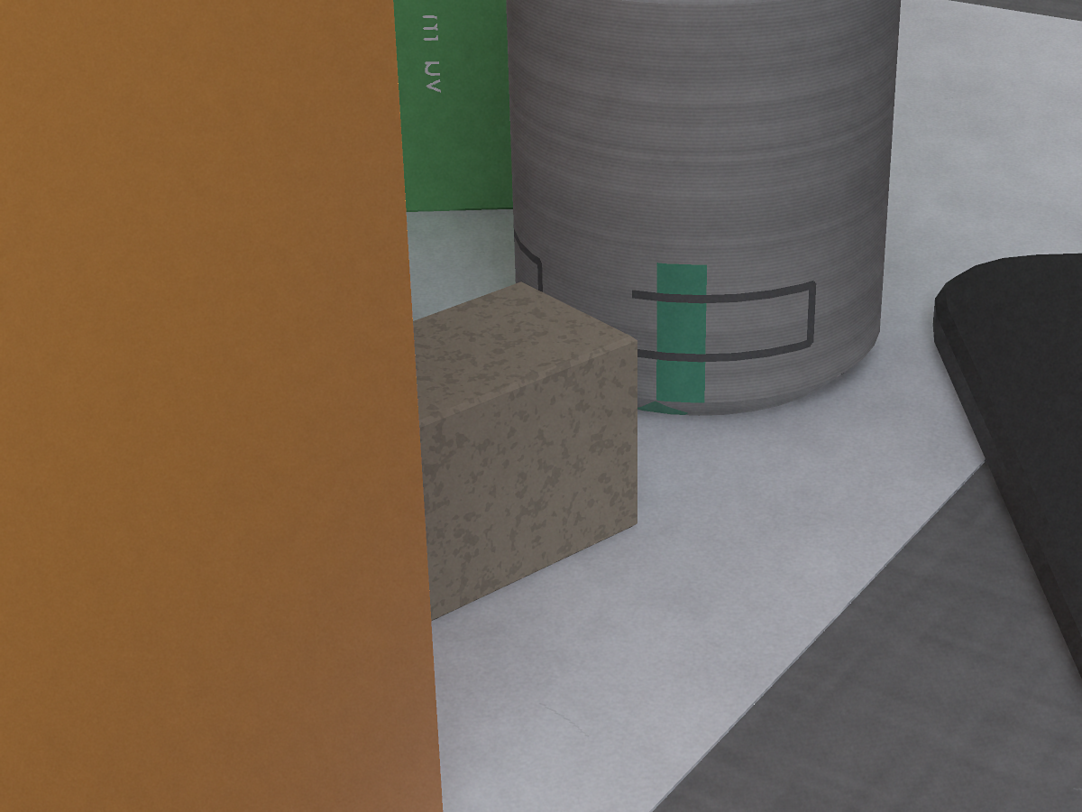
Of the surface at (429, 525) and the surface at (96, 108), the camera is farther from the surface at (429, 525).
Along the camera's viewing axis, the surface at (1022, 322) is 38.7 centimeters out.
The surface at (51, 320) and the surface at (138, 698) are 4.1 centimeters apart.
